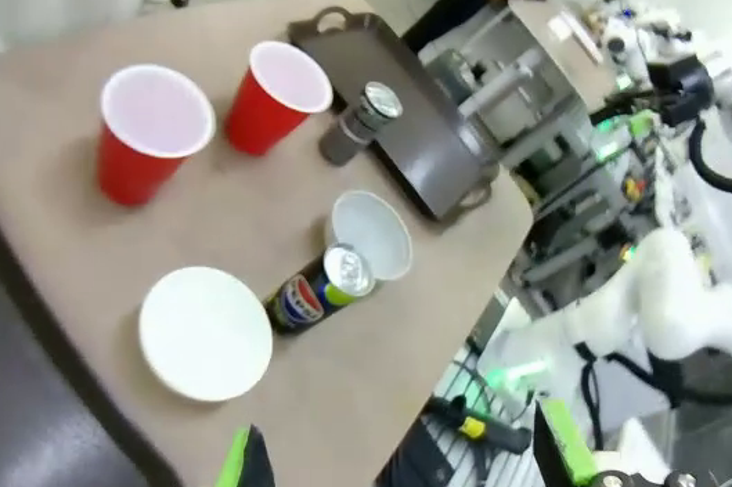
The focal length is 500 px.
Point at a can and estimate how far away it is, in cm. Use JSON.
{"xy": [338, 277], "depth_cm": 41.3}
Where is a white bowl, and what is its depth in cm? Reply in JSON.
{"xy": [363, 222], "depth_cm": 60.8}
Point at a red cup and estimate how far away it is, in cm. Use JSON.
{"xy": [285, 86], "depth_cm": 51.5}
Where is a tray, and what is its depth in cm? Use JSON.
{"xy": [39, 461], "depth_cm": 28.1}
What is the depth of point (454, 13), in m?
2.17
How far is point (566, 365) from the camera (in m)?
0.83
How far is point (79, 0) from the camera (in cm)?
44.8
